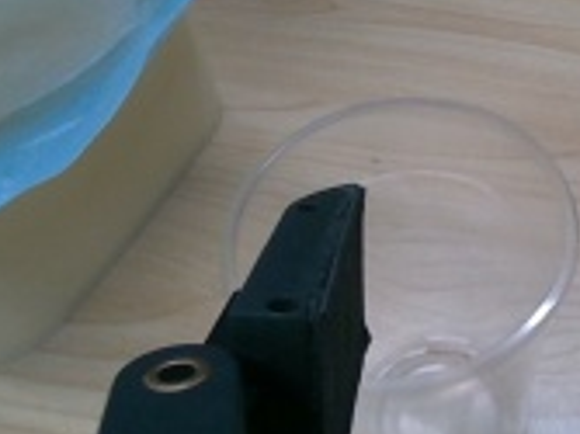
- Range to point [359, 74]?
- 32.0cm
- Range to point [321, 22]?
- 34.9cm
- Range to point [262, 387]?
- 7.5cm
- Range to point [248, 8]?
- 36.7cm
